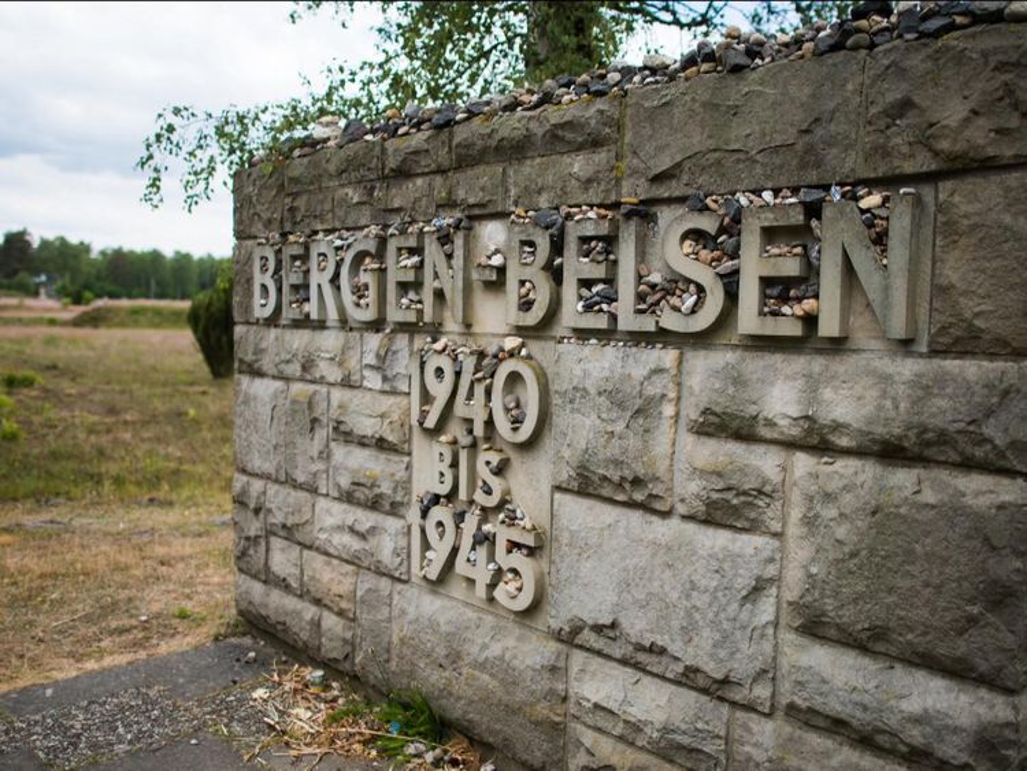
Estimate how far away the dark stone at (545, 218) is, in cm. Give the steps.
Edge pixels: (531, 218), (562, 218)
True size ≈ 9.9 cm
Size in pixels = 562 - 531 = 31 px
Focal length ≈ 920 px
Distance = focal length * true size / size in pixels = 920 * 9.9 / 31 = 293.8 cm
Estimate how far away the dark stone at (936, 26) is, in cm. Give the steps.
Edge pixels: (918, 33), (954, 20)
True size ≈ 8.7 cm
Size in pixels = sqrt((954 - 918)^2 + (33 - 20)^2) = 38 px
Distance = focal length * true size / size in pixels = 920 * 8.7 / 38 = 210.6 cm
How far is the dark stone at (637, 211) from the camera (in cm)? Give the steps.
Edge pixels: (620, 211), (651, 212)
True size ≈ 9.4 cm
Size in pixels = sqrt((651 - 620)^2 + (212 - 211)^2) = 31 px
Distance = focal length * true size / size in pixels = 920 * 9.4 / 31 = 279.0 cm
